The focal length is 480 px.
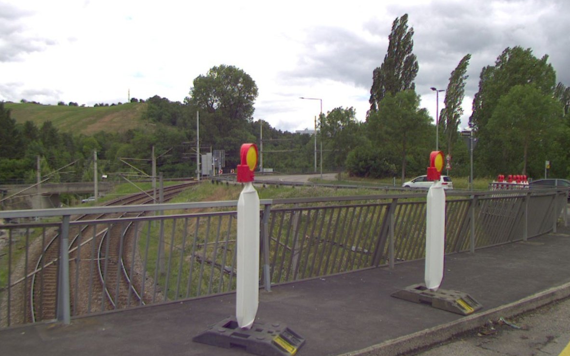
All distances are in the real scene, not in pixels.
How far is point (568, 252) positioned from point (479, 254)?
172 cm

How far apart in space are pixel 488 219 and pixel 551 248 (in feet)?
3.45

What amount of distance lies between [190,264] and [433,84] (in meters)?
24.3

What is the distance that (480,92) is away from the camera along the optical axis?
80.5m

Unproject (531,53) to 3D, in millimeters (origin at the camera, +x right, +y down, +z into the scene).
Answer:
(33195, -16278, 68539)

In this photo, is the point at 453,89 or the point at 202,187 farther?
the point at 453,89

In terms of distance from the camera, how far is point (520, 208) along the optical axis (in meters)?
9.60

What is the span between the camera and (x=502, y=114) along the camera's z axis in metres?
44.6

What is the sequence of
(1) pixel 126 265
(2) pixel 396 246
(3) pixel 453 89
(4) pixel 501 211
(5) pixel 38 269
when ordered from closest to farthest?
(2) pixel 396 246
(4) pixel 501 211
(5) pixel 38 269
(1) pixel 126 265
(3) pixel 453 89

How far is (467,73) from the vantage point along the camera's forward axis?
70.8 metres

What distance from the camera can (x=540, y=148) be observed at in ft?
221

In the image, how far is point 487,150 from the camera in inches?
2700

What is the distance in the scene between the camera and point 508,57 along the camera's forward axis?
68.1m

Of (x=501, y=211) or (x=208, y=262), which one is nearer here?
(x=501, y=211)

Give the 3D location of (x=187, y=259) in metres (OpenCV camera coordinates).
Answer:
(-5.96, 4.74, 28.82)

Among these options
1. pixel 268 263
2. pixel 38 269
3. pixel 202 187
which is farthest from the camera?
pixel 202 187

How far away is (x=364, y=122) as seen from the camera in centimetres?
6100

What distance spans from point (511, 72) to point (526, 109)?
95.9 feet

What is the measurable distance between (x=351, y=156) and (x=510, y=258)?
208ft

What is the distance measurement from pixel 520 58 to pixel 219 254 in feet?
178

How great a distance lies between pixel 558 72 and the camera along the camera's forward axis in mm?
79690

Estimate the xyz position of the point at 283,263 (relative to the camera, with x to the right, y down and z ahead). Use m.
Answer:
(-0.11, 4.07, 23.74)

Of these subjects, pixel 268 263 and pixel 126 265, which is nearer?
pixel 268 263
